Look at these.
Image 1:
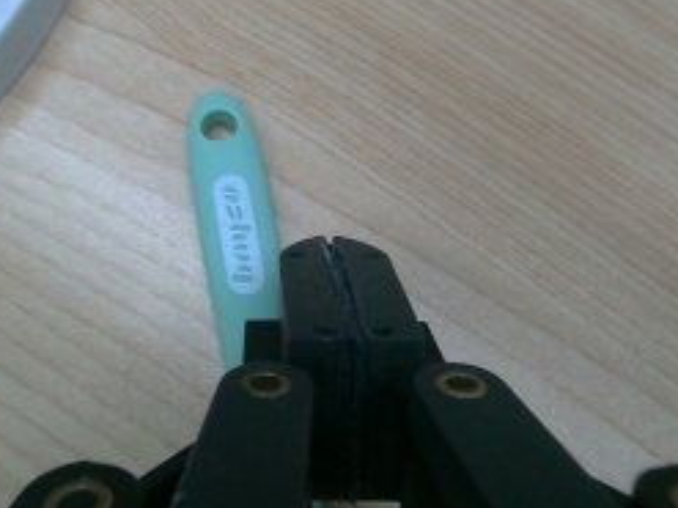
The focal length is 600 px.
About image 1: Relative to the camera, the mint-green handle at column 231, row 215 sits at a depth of 0.116 meters.
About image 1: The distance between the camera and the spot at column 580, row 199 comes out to 0.130 meters.
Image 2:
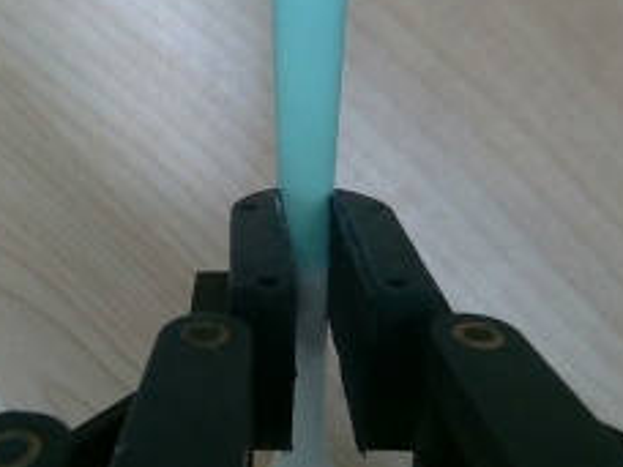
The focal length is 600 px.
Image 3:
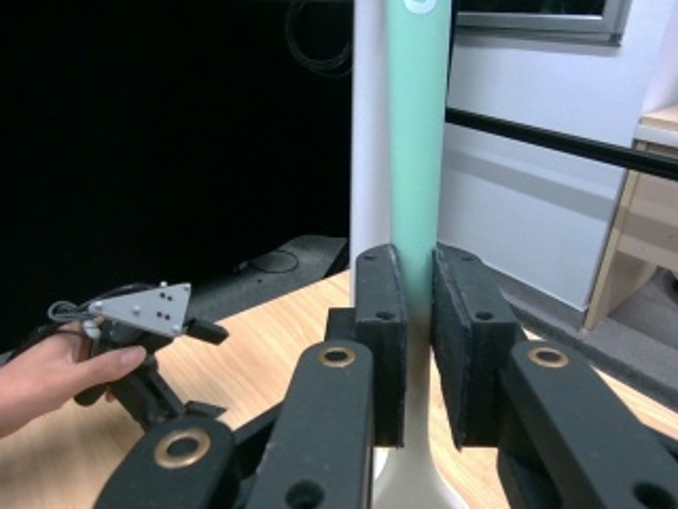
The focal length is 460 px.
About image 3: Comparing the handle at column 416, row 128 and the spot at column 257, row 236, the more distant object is the spot at column 257, row 236.
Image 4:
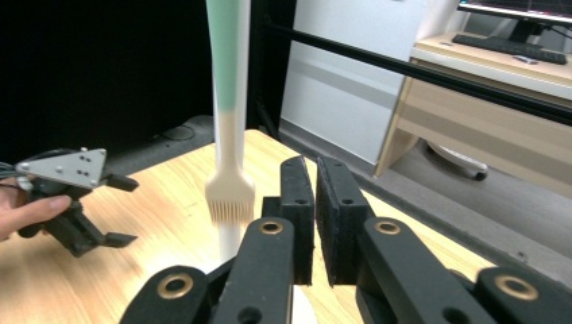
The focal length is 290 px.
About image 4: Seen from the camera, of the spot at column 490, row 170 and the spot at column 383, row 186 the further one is the spot at column 490, row 170.
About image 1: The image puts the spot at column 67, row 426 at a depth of 0.106 meters.
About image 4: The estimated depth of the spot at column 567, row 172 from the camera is 1.103 meters.
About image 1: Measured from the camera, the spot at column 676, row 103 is 0.139 meters away.
